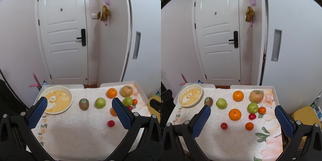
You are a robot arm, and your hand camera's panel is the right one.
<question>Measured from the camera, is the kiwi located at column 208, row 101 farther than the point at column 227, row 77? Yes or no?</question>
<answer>no</answer>
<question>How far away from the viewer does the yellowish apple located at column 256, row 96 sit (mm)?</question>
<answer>Roughly 355mm.</answer>
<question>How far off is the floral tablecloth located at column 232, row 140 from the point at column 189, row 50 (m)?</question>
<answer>1.318m</answer>
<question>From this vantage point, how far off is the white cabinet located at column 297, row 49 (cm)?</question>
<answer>About 35.0cm.</answer>
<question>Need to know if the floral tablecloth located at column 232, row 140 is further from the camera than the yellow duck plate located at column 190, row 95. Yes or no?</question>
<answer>no</answer>
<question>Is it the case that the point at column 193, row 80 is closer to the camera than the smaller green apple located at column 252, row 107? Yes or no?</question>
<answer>no</answer>
